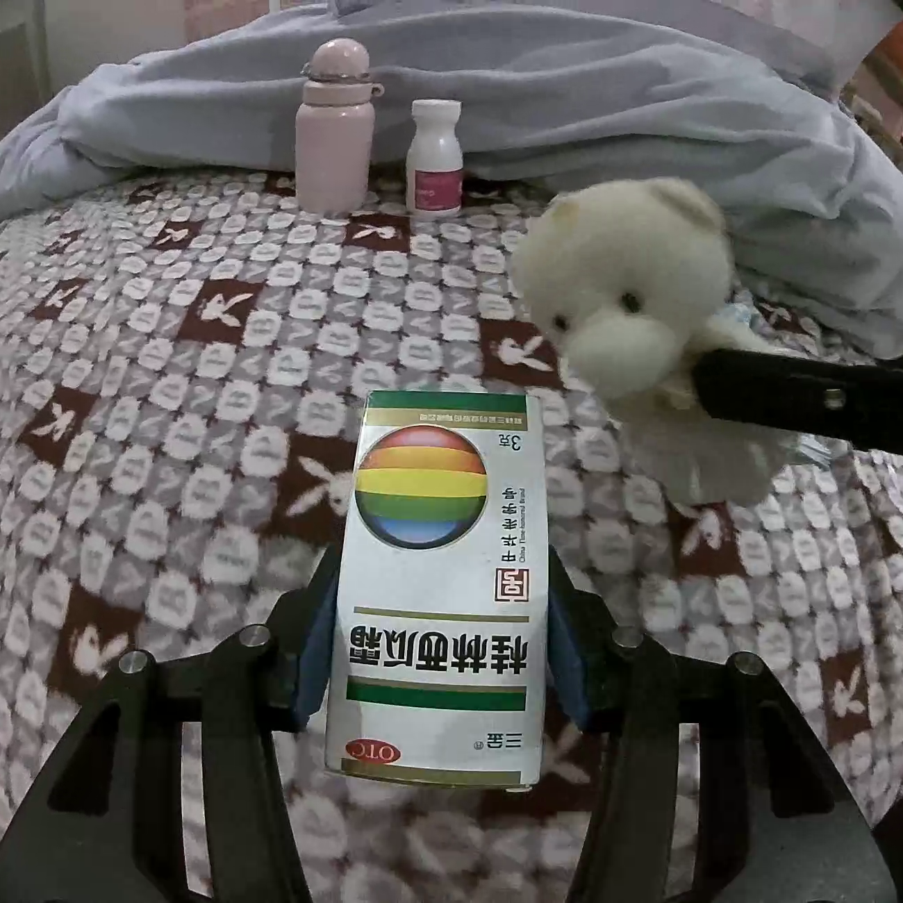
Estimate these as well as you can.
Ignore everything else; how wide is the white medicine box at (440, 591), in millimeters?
49
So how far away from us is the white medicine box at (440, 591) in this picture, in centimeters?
9.5
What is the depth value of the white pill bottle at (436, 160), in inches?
11.6
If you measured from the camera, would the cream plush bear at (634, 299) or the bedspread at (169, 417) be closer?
cream plush bear
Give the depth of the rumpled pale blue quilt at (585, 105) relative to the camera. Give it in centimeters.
24.7
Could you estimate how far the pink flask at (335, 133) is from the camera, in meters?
0.267
